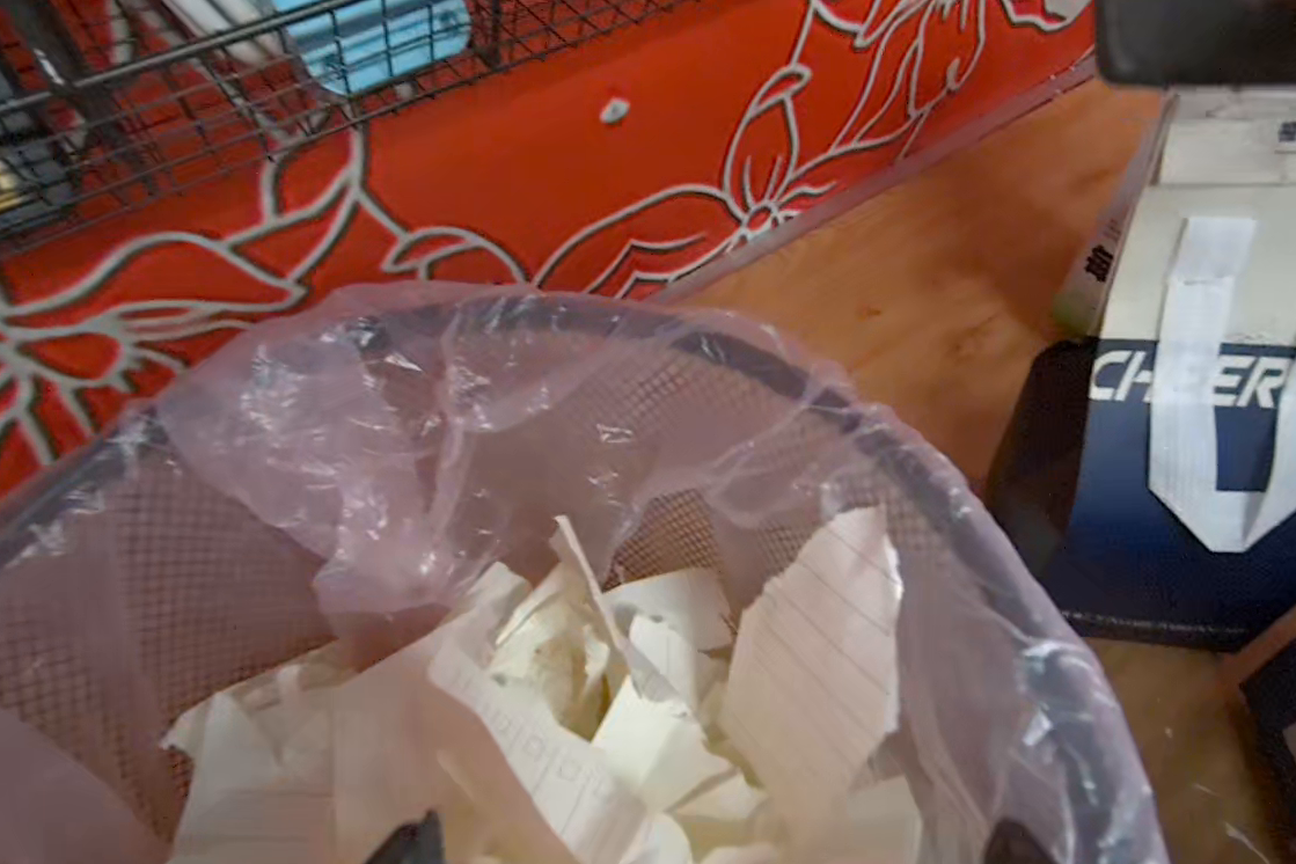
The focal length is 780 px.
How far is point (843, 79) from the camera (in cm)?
58.9
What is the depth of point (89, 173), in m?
0.207
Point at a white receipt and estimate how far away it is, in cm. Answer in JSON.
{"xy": [807, 715], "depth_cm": 18.3}
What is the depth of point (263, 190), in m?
0.388
